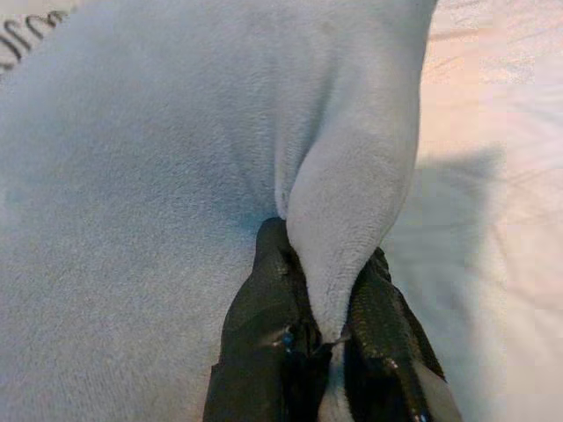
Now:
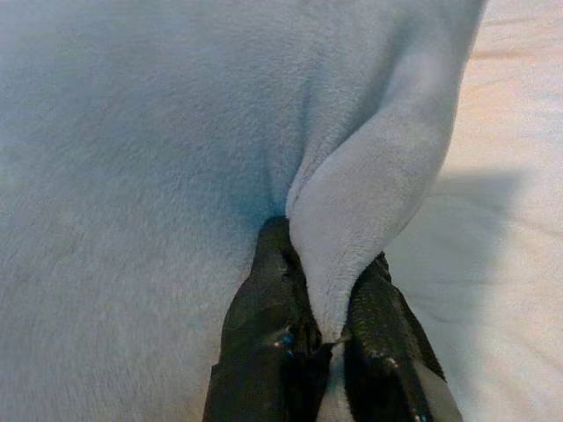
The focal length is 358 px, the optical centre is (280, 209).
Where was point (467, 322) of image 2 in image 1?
[414, 265]
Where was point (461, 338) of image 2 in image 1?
[409, 277]
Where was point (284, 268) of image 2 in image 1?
on the gripper
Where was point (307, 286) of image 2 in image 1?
on the gripper
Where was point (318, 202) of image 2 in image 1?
moved
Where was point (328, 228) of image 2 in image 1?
moved
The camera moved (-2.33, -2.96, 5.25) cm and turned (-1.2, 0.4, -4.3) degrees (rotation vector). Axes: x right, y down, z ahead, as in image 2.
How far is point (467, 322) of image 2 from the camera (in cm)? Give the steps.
In image 1: (414, 265)
Lens distortion: small
With the camera's turn undone = (414, 265) rotated by (1.2, -0.4, 4.3) degrees = (406, 267)
Disparity in x = 406 - 467 = -61 px
Pixels from centre = 406 - 280 = 126 px
Depth = (focal length * move right - pixels from centre * move ahead) / disparity = (358 * (-2.33) - 126 * 5.25) / (-61) = (-834.14 - 661.5) / (-61) = -1495.64 / (-61) = 24.5 cm
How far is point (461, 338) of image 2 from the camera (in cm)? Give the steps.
In image 1: (409, 277)
Lens distortion: small
With the camera's turn undone = (409, 277) rotated by (1.2, -0.4, 4.3) degrees = (401, 278)
Disparity in x = 401 - 461 = -60 px
Pixels from centre = 401 - 280 = 121 px
Depth = (focal length * move right - pixels from centre * move ahead) / disparity = (358 * (-2.33) - 121 * 5.25) / (-60) = (-834.14 - 635.25) / (-60) = -1469.39 / (-60) = 24.5 cm
